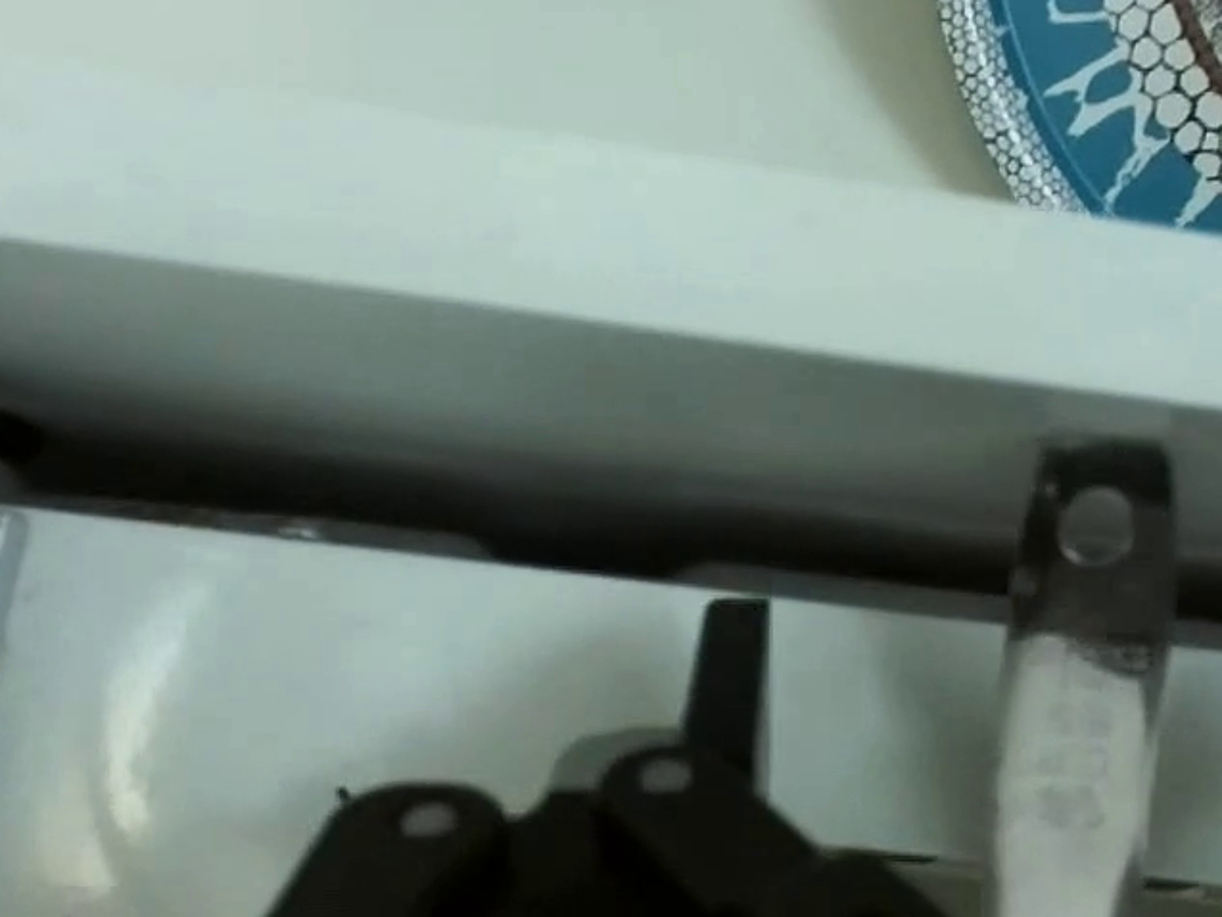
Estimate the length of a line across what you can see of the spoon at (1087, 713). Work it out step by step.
Actual size ≈ 1.7 cm
Edge pixels: (1002, 704), (1162, 722)
Size in pixels = √((1162 − 1002)² + (722 − 704)²) = 161 px
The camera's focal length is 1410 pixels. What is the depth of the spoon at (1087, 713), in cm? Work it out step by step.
Distance = focal length × actual size / size in pixels = 1410 × 1.7 / 161 = 14.9 cm
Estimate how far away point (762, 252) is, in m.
0.14
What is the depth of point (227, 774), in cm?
16.2
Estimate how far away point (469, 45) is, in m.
0.54
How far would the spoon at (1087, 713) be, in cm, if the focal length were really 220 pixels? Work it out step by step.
Distance = focal length × actual size / size in pixels = 220 × 1.7 / 161 = 2.3 cm
